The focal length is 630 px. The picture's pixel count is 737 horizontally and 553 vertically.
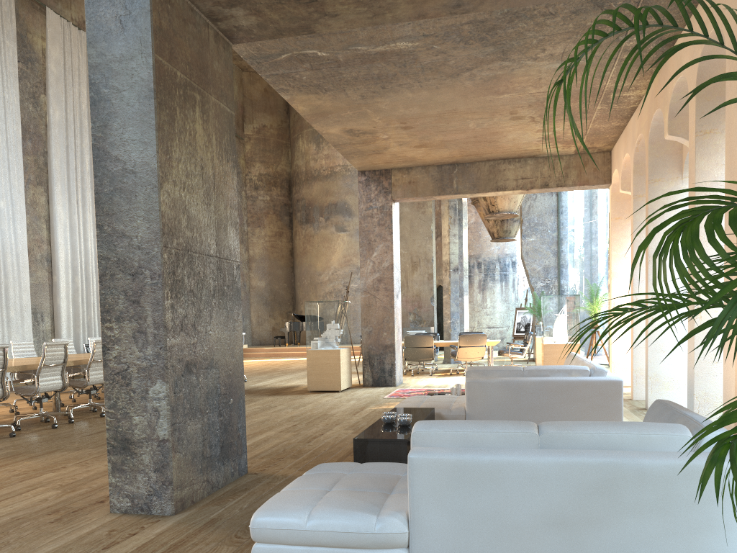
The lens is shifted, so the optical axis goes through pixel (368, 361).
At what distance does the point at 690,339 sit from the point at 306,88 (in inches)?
193

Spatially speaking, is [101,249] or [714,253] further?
[714,253]

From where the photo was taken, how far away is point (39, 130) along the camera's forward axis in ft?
48.2

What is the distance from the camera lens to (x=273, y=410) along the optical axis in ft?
28.3

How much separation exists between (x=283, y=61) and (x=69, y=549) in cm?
521

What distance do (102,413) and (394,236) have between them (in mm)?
5803

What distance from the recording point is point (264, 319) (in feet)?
87.4

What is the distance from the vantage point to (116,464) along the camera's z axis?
393 centimetres

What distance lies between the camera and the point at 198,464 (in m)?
4.17

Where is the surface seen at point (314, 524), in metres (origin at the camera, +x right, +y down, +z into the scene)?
(-0.23, 0.68, 2.63)

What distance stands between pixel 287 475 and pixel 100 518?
55.5 inches

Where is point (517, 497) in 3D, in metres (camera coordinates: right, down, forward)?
(0.58, 0.53, 2.46)

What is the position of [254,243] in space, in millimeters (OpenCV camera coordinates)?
(-4749, -4924, 26329)

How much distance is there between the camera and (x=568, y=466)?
7.91 feet

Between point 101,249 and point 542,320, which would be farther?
point 542,320

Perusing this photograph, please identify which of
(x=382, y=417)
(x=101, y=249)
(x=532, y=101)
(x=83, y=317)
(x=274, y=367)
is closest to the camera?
(x=101, y=249)

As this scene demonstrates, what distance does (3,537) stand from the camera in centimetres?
353

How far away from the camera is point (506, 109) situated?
321 inches

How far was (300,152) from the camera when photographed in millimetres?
25879

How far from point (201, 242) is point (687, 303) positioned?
3257mm

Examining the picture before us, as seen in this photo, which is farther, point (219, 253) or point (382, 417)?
point (382, 417)

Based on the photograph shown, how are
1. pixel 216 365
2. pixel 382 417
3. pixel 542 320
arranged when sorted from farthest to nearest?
pixel 542 320, pixel 382 417, pixel 216 365

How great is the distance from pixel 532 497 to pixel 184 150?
306 cm
